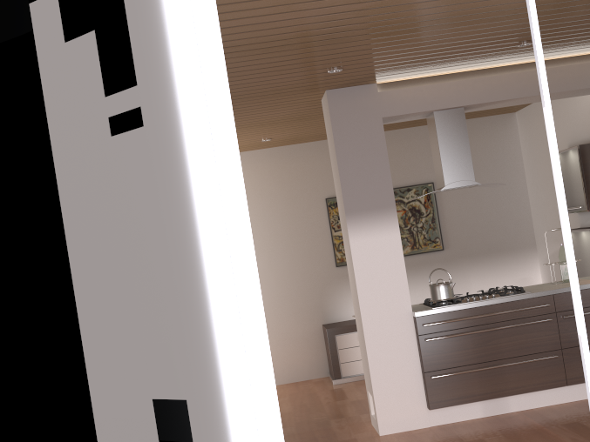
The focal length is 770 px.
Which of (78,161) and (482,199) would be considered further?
(482,199)

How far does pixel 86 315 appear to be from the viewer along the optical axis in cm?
242

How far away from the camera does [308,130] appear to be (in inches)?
315

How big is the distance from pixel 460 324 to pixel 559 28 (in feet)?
7.45

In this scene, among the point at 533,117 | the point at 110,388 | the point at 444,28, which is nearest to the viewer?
the point at 110,388

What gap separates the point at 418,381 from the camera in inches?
233

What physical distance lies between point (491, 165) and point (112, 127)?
7186 millimetres

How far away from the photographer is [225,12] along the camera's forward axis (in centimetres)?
370

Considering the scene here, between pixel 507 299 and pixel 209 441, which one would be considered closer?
pixel 209 441

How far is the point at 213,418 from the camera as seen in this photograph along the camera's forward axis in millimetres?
2429

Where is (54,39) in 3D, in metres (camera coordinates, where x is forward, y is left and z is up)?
(2.45, 0.75, 0.57)

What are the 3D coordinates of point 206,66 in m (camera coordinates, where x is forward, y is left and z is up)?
(2.49, 0.28, 0.49)

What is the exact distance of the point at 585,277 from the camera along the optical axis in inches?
254

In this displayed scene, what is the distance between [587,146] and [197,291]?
5329 mm

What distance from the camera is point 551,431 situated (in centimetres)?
530

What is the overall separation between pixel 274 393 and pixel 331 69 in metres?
3.23

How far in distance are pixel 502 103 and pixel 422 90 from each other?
73cm

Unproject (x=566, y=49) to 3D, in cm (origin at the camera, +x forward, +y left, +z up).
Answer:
(580, -204, 129)

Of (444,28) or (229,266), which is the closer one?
(229,266)

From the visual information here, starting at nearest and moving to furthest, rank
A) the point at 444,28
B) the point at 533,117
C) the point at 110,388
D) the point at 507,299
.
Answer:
the point at 110,388 → the point at 444,28 → the point at 507,299 → the point at 533,117

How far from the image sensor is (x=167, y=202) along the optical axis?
2.45 metres

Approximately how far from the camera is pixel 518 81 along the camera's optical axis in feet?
19.9

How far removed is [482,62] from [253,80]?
5.89 feet
